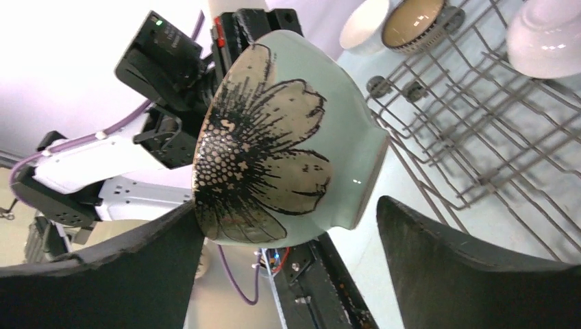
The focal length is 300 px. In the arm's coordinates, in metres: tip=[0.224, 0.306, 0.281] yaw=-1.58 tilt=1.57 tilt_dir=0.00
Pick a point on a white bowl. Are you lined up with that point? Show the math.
White bowl: at (543, 33)
Spot straight below the gripper: (503, 295)
Gap right in the image ≈ 0.151 m
Gap up in the image ≈ 0.213 m
Image right, in the arm's axes = (cos(yaw), sin(yaw)) = (cos(-1.58), sin(-1.58)) = (-0.009, -1.000)
Image up, in the arm's axes = (-sin(yaw), cos(yaw)) = (1.000, -0.009)
Move = gap right × image right + gap up × image up = 0.151 × (-0.009, -1.000) + 0.213 × (1.000, -0.009) = (0.212, -0.153) m
Goal = tip + move = (0.224, 0.306) + (0.212, -0.153) = (0.436, 0.153) m
Distance to move = √(0.212² + (-0.153)²) = 0.261 m
Lined up (within 0.02 m)? 0.261 ≥ 0.02, so no
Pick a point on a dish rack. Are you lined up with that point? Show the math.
Dish rack: at (481, 123)
Spot straight below the gripper: (503, 295)
Gap right in the image ≈ 0.057 m (measured parallel to the ground, though from here the point appears left of the landing spot)
Gap up in the image ≈ 0.196 m
Image right, in the arm's axes = (cos(yaw), sin(yaw)) = (cos(-1.58), sin(-1.58)) = (-0.009, -1.000)
Image up, in the arm's axes = (-sin(yaw), cos(yaw)) = (1.000, -0.009)
Move = gap right × image right + gap up × image up = 0.057 × (-0.009, -1.000) + 0.196 × (1.000, -0.009) = (0.195, -0.059) m
Goal = tip + move = (0.224, 0.306) + (0.195, -0.059) = (0.419, 0.247) m
Distance to move = √(0.195² + (-0.059)²) = 0.204 m
Lined up (within 0.02 m)? 0.204 ≥ 0.02, so no
